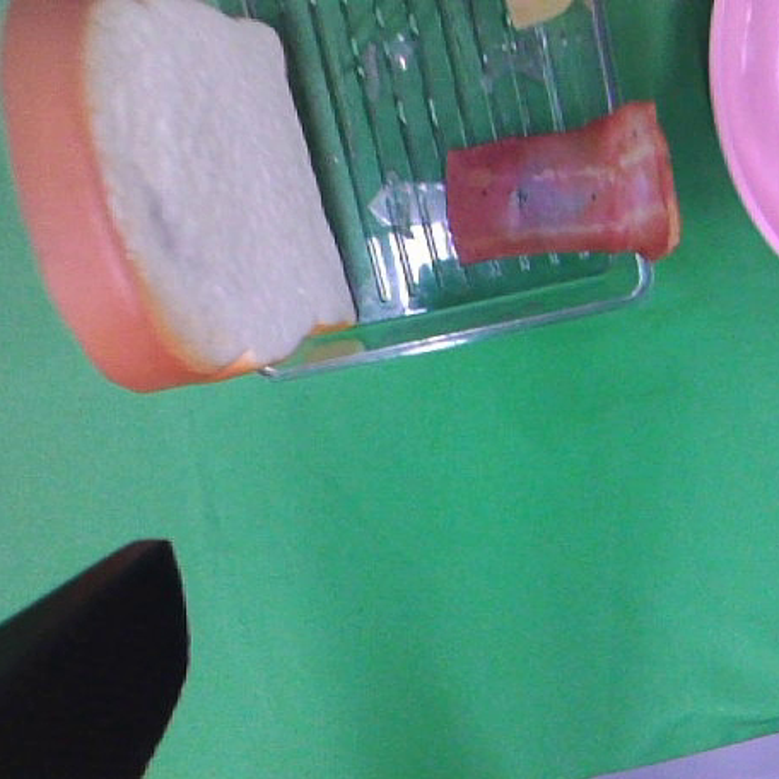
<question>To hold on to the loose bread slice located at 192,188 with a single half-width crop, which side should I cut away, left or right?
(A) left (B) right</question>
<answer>(B) right</answer>
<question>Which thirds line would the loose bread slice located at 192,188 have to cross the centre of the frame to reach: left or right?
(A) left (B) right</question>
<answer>(B) right</answer>
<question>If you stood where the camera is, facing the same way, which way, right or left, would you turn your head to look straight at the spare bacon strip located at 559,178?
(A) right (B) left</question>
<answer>(A) right</answer>
